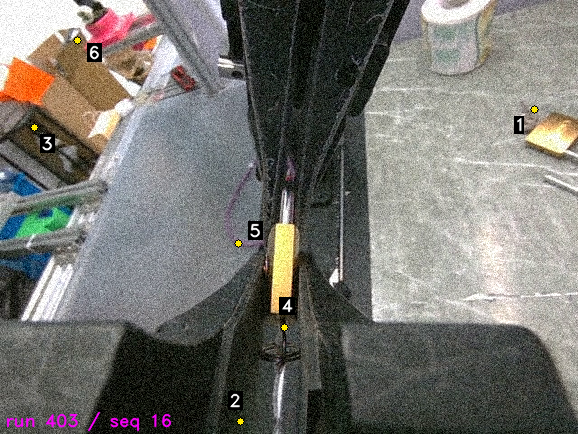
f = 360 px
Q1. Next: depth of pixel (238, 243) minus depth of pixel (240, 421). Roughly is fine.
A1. Close to 0.45 meters.

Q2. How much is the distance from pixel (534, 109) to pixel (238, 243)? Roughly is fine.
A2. Approximately 0.45 meters.

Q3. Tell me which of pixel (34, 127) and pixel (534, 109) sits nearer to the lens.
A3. pixel (534, 109)

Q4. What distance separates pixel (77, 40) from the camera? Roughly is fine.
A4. The camera is 2.03 meters from pixel (77, 40).

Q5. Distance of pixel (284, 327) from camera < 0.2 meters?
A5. yes

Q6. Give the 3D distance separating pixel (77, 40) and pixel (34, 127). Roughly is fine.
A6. Somewhere around 0.56 meters.

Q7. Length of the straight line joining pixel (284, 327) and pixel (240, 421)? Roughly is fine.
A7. Somewhere around 0.04 meters.

